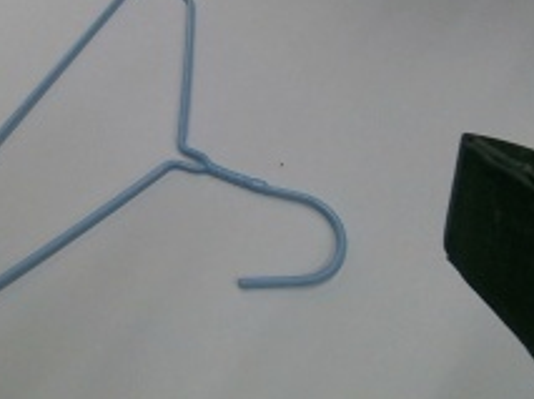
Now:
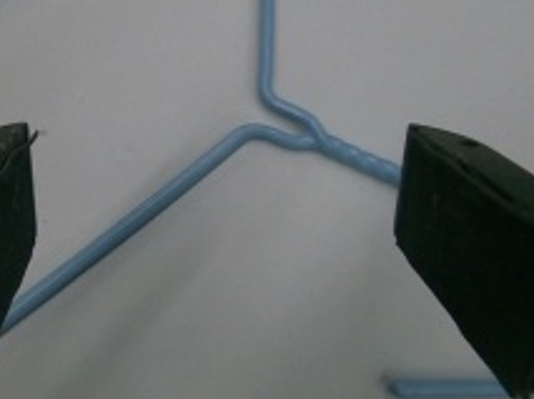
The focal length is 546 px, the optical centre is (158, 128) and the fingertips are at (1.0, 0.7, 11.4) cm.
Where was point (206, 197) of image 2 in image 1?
[144, 199]
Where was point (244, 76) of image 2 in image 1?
[171, 135]
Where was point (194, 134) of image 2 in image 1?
[140, 167]
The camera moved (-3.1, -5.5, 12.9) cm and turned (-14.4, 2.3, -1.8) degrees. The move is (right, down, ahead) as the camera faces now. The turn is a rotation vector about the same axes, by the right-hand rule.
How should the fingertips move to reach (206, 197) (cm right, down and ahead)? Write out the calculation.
Match in image 1: (144, 199)
Lens distortion: small
With the camera's turn undone = (144, 199) rotated by (14.4, -2.3, 1.8) degrees = (122, 60)
Parallax in y = 60 - 197 = -137 px
Pixels from centre = 60 - 128 = -68 px
Depth = (focal length * move down - pixels from centre * move ahead) / parallax = (546 * (-5.5) - (-68) * 12.9) / (-137) = (-3003 - (-877.2)) / (-137) = -2125.8 / (-137) = 15.5 cm
Right of the camera = (x - centre x) * depth / focal length = (206 - 158) * 15.5 / 546 = 1.4 cm
Down from the camera = (y - centre y) * depth / focal length = (197 - 128) * 15.5 / 546 = 2.0 cm
From the fingertips = (right, down, depth) - fingertips = (1.4, 2.0, 15.5) - (1.0, 0.7, 11.4) = (0.4, 1.3, 4.1) cm
Would the fingertips close on that exact spot? no
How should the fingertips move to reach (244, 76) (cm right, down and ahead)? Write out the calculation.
Match in image 1: (171, 135)
Lens distortion: small
With the camera's turn undone = (171, 135) rotated by (14.4, -2.3, 1.8) degrees = (151, -5)
Parallax in x = 151 - 244 = -93 px
Pixels from centre = 151 - 158 = -7 px
Depth = (focal length * move right - pixels from centre * move ahead) / parallax = (546 * (-3.1) - (-7) * 12.9) / (-93) = (-1692.6 - (-90.3)) / (-93) = -1602.3 / (-93) = 17.2 cm
Right of the camera = (x - centre x) * depth / focal length = (244 - 158) * 17.2 / 546 = 2.7 cm
Down from the camera = (y - centre y) * depth / focal length = (76 - 128) * 17.2 / 546 = -1.6 cm
From the fingertips = (right, down, depth) - fingertips = (2.7, -1.6, 17.2) - (1.0, 0.7, 11.4) = (1.7, -2.3, 5.8) cm
Would the fingertips close on that exact spot? no
